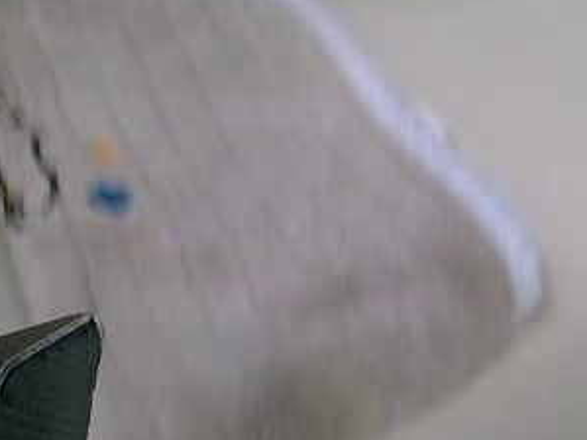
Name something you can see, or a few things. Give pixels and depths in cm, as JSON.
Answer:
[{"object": "towel", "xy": [209, 272], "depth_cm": 21.1}]

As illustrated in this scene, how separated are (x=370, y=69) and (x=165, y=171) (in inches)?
3.37

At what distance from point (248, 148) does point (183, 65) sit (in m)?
0.044

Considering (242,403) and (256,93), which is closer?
(242,403)

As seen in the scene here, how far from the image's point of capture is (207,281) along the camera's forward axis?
0.209 m

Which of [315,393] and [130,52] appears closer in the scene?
[315,393]

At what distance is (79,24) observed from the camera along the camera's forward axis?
0.277 m

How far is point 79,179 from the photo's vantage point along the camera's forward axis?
0.232 meters

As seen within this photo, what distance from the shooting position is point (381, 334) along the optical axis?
0.656 ft

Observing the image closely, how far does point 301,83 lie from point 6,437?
0.208 m

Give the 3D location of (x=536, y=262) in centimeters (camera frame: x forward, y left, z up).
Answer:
(22.0, -6.9, -1.2)

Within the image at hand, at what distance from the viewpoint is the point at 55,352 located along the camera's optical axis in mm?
84

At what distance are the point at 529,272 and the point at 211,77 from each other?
12.1cm

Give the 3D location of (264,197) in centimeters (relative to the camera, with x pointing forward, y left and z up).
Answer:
(23.0, 0.9, 0.6)

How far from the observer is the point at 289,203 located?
22.9cm

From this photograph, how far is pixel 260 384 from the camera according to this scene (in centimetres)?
18.9

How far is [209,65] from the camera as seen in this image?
267 mm
